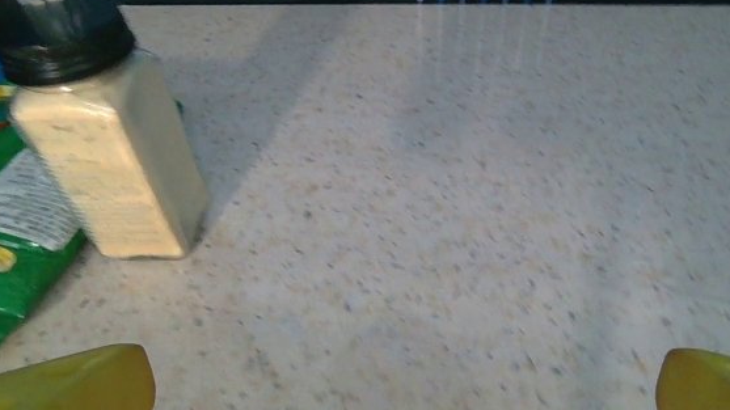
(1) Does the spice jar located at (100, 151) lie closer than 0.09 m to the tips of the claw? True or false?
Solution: false
